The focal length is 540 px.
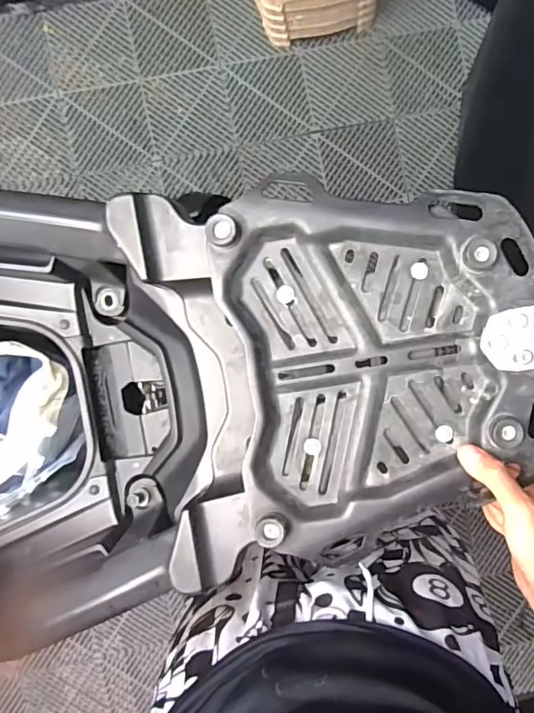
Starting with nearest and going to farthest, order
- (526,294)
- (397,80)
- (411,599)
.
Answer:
(526,294)
(411,599)
(397,80)

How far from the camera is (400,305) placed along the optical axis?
0.407m

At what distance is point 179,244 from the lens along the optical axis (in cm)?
44.1

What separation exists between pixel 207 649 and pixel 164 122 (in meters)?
1.245

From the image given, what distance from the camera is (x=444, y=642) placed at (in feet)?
1.565

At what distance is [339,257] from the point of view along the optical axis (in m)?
0.412

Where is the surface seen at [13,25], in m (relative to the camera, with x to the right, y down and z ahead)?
(-0.602, -0.807, 1.449)

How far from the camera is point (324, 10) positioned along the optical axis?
4.065ft

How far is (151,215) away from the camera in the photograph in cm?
43.9

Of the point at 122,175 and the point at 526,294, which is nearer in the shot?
the point at 526,294

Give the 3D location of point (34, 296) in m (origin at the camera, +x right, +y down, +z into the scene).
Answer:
(-0.217, -0.056, 0.559)

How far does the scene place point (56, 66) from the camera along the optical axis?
57.07 inches

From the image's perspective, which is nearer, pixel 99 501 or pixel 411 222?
pixel 411 222

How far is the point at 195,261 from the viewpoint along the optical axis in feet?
1.445

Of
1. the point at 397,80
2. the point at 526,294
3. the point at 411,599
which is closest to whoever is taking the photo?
the point at 526,294

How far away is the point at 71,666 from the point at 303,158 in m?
1.394

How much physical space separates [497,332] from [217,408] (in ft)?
0.785

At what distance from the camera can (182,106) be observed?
55.46 inches

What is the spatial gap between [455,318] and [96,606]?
0.383 metres

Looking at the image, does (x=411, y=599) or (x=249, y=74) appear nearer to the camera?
(x=411, y=599)

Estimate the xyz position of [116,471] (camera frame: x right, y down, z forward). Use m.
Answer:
(-0.141, 0.114, 0.552)

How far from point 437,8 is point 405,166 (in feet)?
1.301

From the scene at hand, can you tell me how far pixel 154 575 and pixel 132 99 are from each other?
1.286 m
